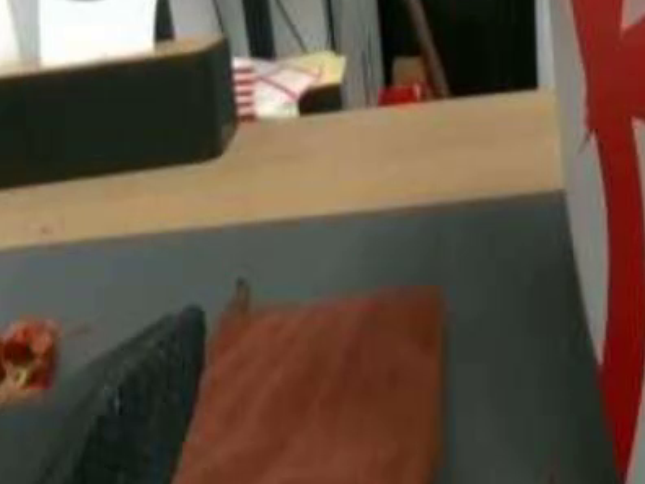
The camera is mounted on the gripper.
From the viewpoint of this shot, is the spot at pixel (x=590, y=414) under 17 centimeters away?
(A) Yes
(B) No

(B) No

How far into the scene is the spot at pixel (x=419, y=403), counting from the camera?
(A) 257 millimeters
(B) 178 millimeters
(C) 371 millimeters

(C) 371 millimeters

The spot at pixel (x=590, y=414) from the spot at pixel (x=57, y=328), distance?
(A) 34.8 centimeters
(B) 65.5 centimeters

(A) 34.8 centimeters

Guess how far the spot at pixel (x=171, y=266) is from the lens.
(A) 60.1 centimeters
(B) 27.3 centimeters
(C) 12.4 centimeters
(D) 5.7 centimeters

(A) 60.1 centimeters

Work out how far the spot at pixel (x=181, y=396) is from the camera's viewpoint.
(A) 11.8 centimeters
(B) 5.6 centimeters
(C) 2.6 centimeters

(A) 11.8 centimeters

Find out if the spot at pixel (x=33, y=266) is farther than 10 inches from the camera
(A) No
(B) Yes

(B) Yes

